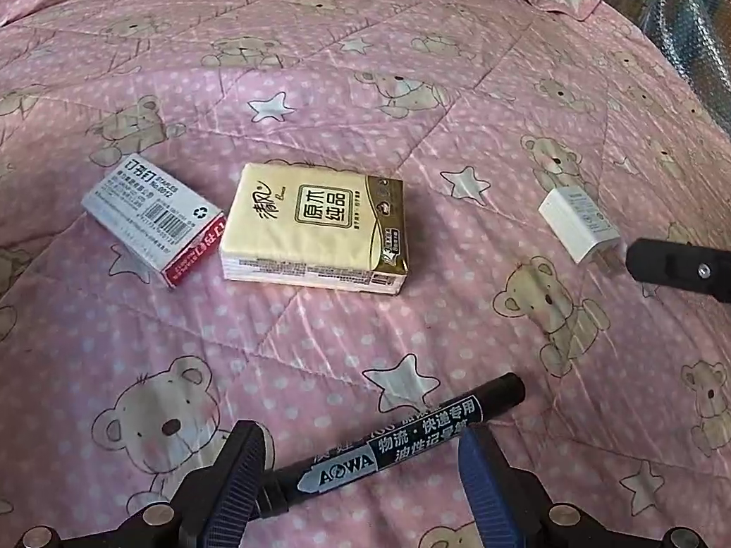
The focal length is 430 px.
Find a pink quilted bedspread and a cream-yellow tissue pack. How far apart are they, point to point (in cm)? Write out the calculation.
Pink quilted bedspread: pixel (333, 51), depth ≈ 29.0 cm
Cream-yellow tissue pack: pixel (315, 228), depth ≈ 16.7 cm
Gap in the image plane ≈ 17.1 cm
Depth gap = 29.0 − 16.7 = 12.3 cm
Total distance = √(gap in the image plane² + depth gap²) = √(17.1² + 12.3²) = 21.1 cm
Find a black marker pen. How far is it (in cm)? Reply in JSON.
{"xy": [396, 450], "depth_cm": 14.4}
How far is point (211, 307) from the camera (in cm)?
16.9
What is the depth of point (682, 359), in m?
0.201
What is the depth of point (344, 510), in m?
0.140
